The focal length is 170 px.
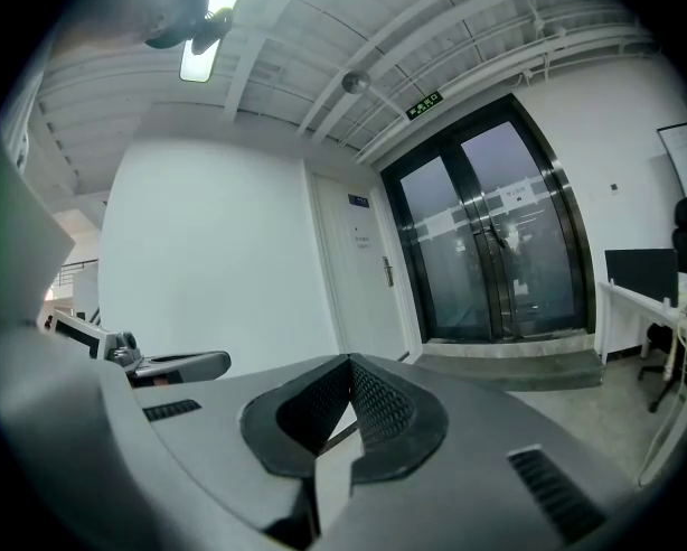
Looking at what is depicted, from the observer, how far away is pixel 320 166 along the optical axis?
4.733ft

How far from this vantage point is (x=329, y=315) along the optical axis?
47.49 inches

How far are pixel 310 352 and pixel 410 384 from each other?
3.715ft

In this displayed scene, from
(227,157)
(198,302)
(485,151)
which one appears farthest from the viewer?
(485,151)

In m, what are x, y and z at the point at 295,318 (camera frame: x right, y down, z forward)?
(-0.309, 0.280, 1.059)

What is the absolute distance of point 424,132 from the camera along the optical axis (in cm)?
147.6

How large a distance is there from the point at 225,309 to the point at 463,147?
8.227ft

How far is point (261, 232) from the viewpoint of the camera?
1.01m

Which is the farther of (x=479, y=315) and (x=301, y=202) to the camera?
(x=479, y=315)

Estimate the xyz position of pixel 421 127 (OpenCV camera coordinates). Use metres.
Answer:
(0.902, -1.758, 1.479)

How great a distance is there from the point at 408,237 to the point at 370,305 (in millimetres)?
1045

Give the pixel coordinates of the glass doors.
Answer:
(493, 243)

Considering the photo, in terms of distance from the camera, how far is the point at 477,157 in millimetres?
1207

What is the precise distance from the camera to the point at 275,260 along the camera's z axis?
1.05 metres

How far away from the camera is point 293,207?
1193mm

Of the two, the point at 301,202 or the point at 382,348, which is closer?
the point at 301,202

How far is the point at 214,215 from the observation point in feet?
2.75

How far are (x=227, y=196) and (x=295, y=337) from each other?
39.50 inches
